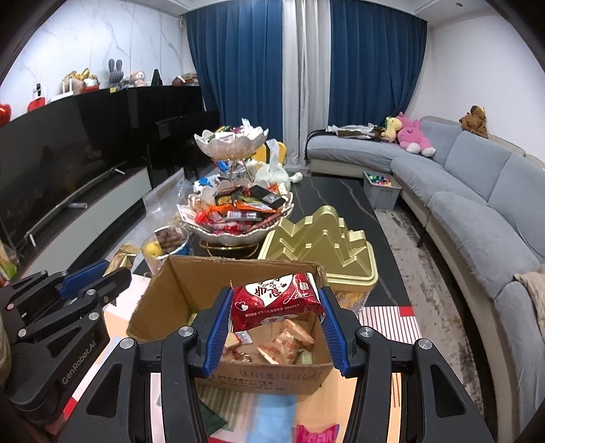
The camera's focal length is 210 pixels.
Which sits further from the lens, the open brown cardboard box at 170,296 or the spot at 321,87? spot at 321,87
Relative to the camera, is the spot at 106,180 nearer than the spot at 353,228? Nope.
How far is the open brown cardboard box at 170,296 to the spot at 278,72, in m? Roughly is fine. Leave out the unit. 2.51
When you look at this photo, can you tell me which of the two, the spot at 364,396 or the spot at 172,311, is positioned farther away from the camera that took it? spot at 172,311
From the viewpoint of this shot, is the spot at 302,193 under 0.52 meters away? Nope.
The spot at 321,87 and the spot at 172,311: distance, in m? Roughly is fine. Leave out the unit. 2.58
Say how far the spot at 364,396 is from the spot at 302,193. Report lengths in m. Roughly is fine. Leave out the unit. 0.80
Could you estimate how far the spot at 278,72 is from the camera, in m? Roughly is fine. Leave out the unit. 1.87
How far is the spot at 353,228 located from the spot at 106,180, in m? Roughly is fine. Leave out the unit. 1.74
